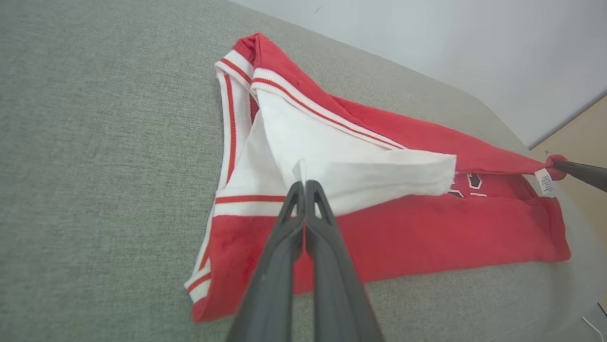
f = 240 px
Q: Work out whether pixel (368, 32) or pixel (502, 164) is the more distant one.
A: Pixel (368, 32)
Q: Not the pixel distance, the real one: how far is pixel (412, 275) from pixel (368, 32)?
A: 60.2 centimeters
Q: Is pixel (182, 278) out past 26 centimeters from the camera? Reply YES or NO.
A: NO
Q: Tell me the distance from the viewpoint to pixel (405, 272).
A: 17.8 centimeters
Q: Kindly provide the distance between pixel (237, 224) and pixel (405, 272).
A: 13.3 centimeters
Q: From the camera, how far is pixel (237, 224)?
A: 13.9 centimeters
